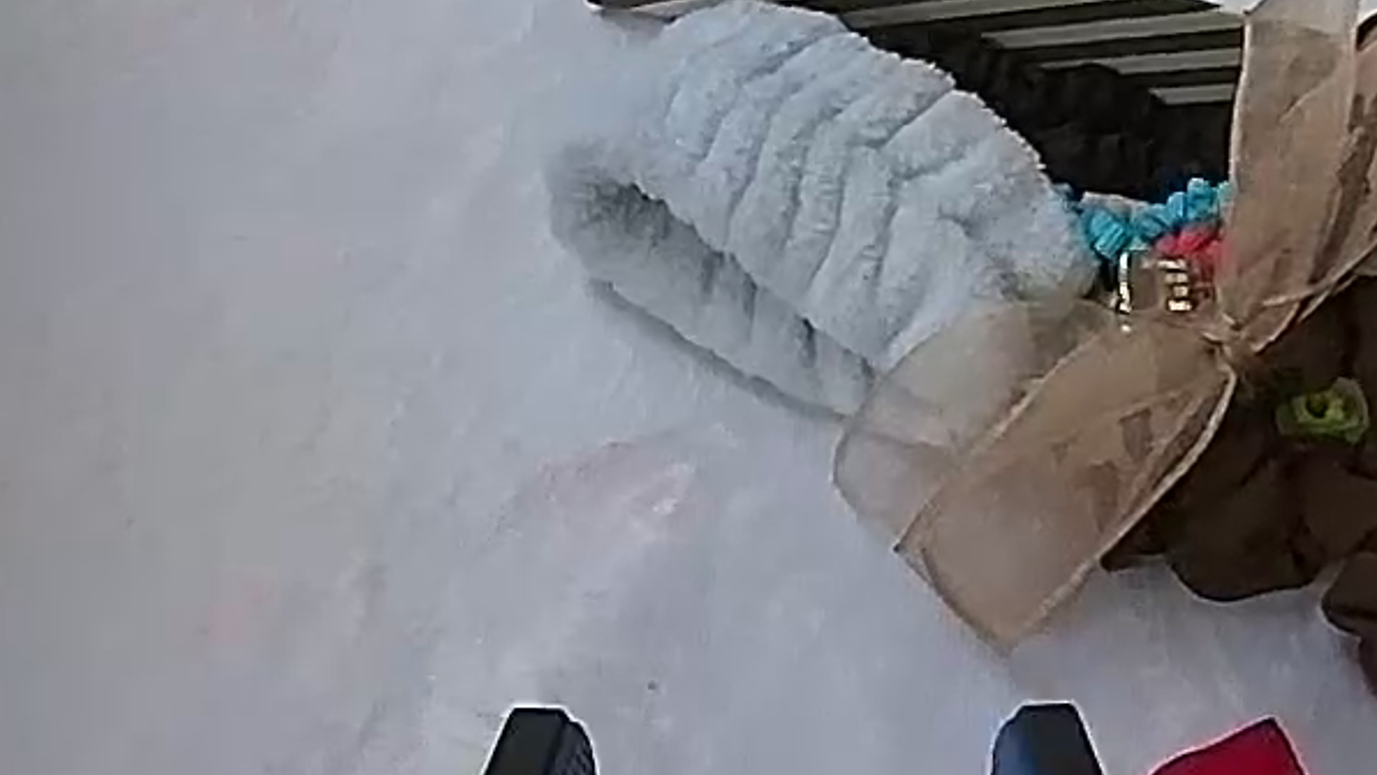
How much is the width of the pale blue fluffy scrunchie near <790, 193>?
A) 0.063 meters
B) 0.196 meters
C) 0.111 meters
A

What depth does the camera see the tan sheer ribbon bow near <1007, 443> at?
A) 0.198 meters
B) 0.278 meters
A

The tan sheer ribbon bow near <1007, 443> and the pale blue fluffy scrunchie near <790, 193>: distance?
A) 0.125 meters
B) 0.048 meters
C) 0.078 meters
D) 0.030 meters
B

